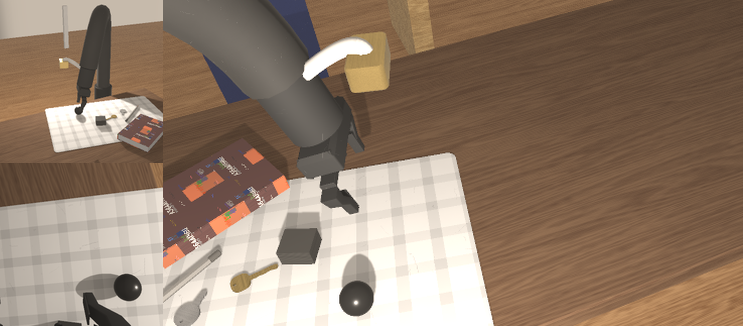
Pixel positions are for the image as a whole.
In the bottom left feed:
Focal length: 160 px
[request] I want to know how far the surface at (17,191) is from the camera. I need it in millimetres.
[reply] 239 millimetres
[request] Give me the depth of the ball seen at (127,287). I need it in millimetres.
[reply] 207 millimetres
[request] Along the viewing direction, how far away is the surface at (55,305)? I need it in millimetres.
[reply] 239 millimetres
[request] How far does the surface at (98,257) lie from the point of view of this shot? I need it in millimetres.
[reply] 241 millimetres
